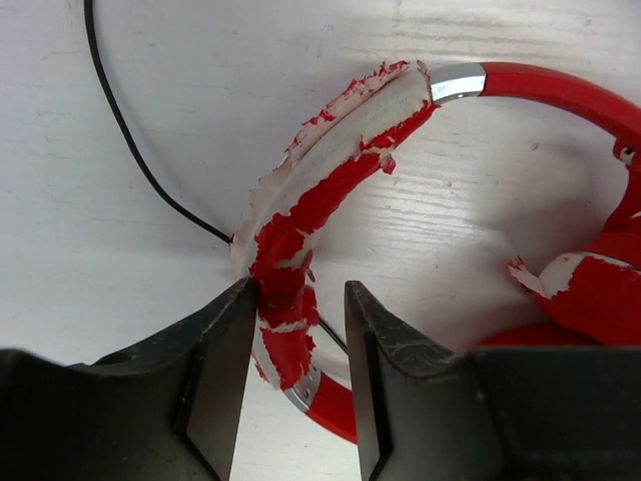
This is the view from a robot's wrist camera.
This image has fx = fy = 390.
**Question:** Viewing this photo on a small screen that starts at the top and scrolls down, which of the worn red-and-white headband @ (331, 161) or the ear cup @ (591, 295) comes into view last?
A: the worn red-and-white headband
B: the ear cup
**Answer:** B: the ear cup

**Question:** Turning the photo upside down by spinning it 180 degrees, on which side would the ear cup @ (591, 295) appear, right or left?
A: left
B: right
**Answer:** A: left

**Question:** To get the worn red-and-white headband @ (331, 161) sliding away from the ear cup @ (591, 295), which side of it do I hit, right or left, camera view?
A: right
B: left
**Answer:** A: right

